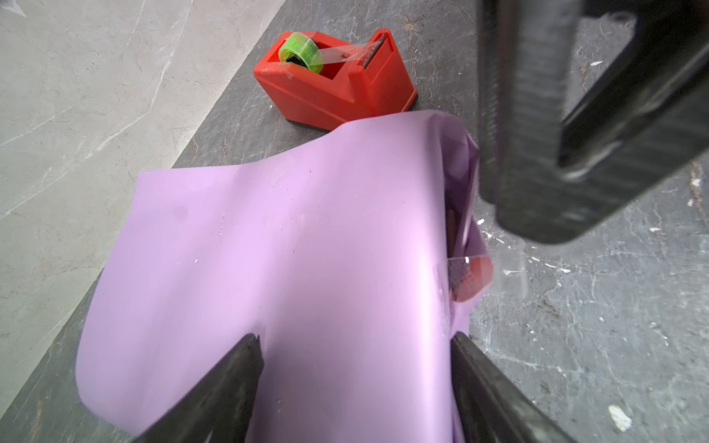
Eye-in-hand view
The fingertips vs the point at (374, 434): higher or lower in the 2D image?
higher
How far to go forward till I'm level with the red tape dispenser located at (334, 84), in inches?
6.7
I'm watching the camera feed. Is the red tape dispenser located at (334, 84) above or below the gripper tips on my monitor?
above
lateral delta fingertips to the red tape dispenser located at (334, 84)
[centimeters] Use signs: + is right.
-1.4
